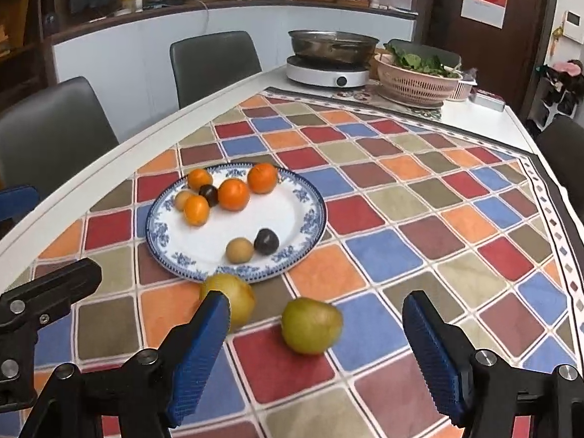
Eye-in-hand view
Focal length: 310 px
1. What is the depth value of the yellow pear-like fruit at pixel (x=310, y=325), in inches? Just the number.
8.7
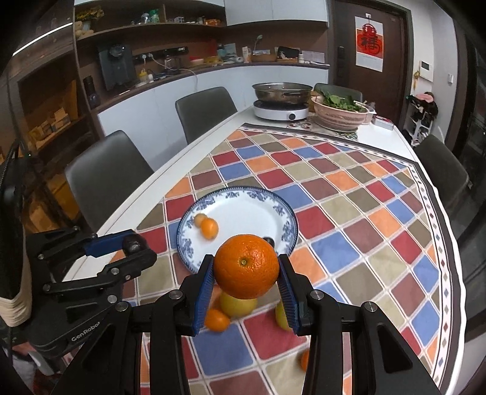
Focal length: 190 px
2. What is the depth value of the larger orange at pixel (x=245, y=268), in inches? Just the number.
3.7
